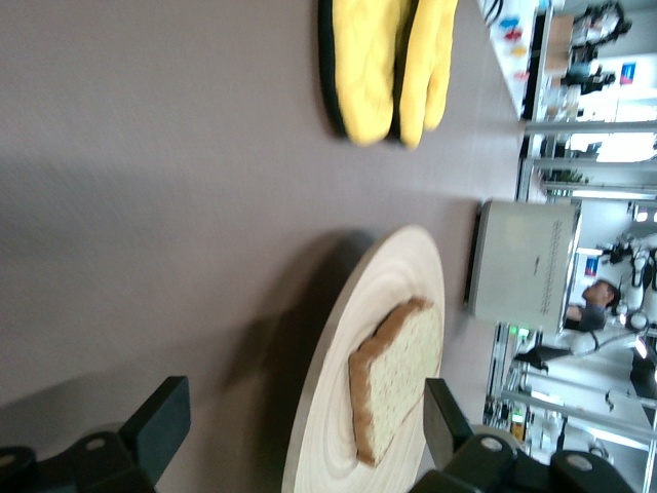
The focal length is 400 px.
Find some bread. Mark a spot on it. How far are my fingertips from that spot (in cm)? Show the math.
Where the fingertips would meet: at (306, 401), depth ≈ 16.4 cm
Bread: at (391, 365), depth ≈ 33.8 cm
Ahead = object depth - fingertip depth = 33.8 - 16.4 = 17.4 cm
Right of the fingertips ≈ 6.1 cm
Down from the fingertips ≈ 3.5 cm
Total distance = √(ahead² + right² + down²) = √(17.4² + 6.1² + 3.5²) = 18.8 cm
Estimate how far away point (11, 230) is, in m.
0.121
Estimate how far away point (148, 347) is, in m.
0.168
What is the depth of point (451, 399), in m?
0.133
